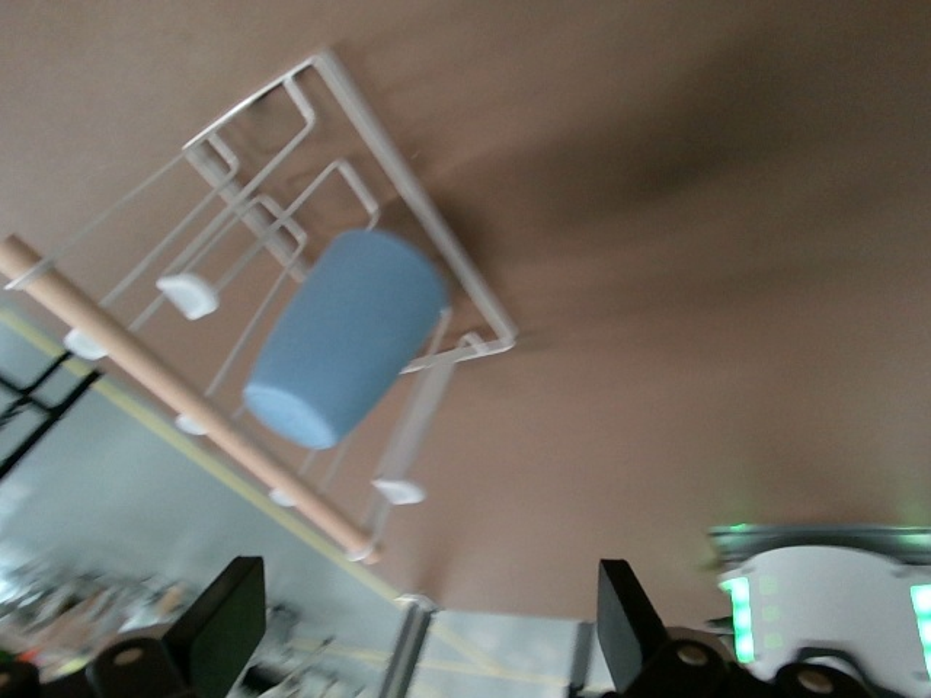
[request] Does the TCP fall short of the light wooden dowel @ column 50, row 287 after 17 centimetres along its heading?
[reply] no
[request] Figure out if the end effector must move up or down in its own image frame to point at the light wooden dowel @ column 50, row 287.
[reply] up
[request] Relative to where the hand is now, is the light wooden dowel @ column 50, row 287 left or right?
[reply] left
